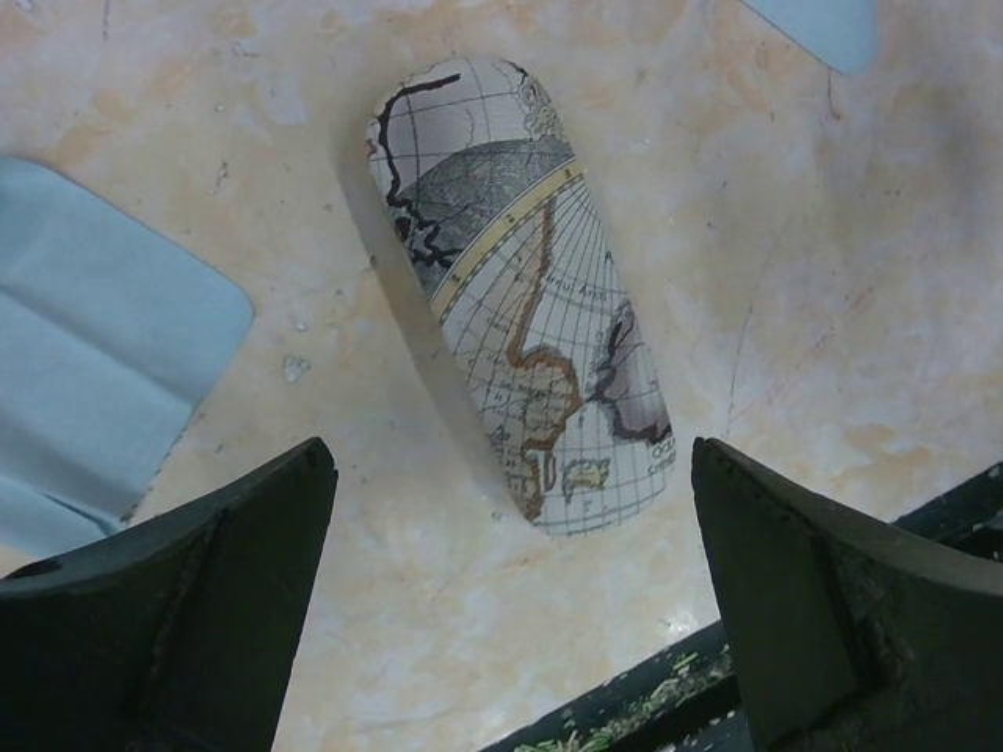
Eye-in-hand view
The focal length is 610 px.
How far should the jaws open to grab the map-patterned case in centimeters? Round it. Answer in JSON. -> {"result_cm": 6}
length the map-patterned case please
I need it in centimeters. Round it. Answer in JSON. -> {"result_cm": 15}
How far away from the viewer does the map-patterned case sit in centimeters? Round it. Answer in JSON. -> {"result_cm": 18}
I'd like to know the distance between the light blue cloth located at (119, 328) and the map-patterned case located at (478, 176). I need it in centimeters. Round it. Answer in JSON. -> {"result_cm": 12}
